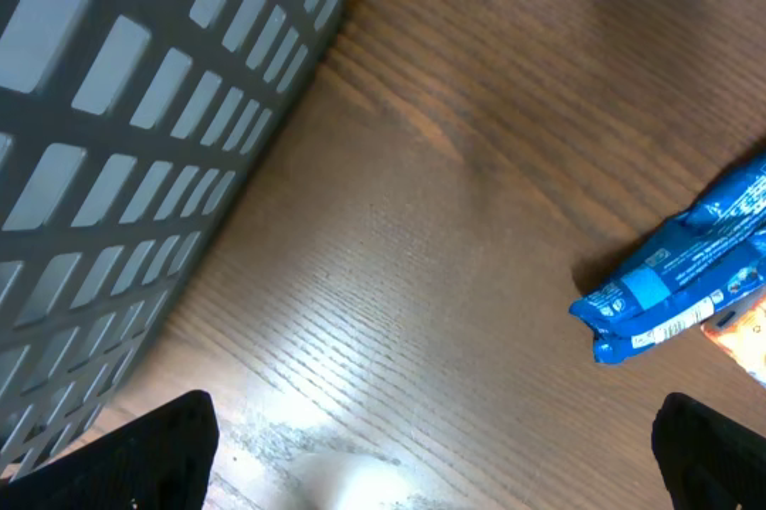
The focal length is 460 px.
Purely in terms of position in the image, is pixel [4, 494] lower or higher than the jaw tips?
Pixel [4, 494] is lower in the image.
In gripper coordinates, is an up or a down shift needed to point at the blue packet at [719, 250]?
In gripper coordinates, pointing straight at the blue packet at [719, 250] requires the gripper to move down.
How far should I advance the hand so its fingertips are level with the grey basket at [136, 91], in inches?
The remaining forward travel before the fingers are even with the grey basket at [136, 91] is 2.7 in.
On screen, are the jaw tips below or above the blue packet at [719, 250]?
In the picture, the jaw tips are below the blue packet at [719, 250].
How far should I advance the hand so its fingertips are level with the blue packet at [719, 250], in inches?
The remaining forward travel before the fingers are even with the blue packet at [719, 250] is 6.3 in.
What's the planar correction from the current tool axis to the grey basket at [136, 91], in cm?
Aligning the claw with the grey basket at [136, 91] in the gripper frame takes 8.5 cm to the left and 5.7 cm up.
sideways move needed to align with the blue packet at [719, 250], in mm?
Taken left-right from the claw, the blue packet at [719, 250] is located 161 mm to the right.
